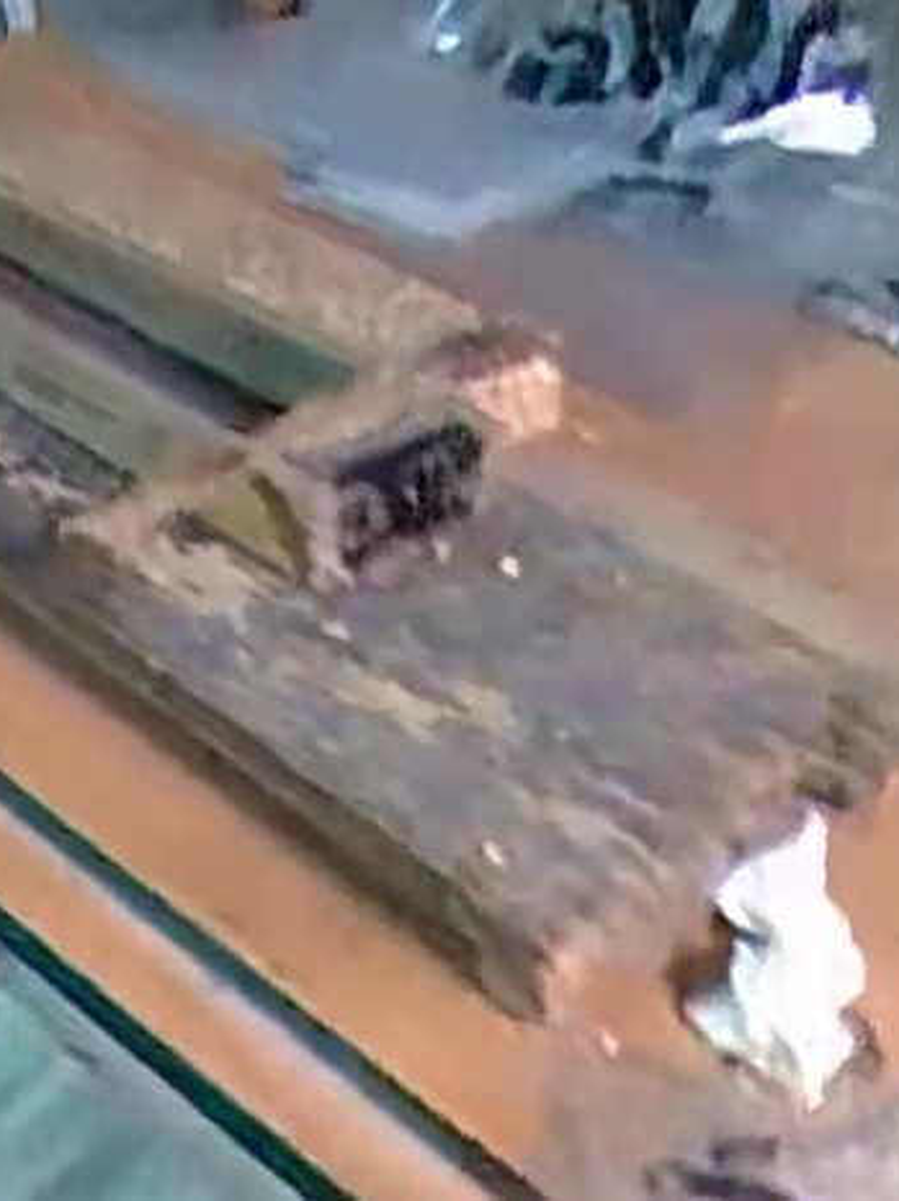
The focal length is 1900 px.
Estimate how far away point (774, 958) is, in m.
0.503
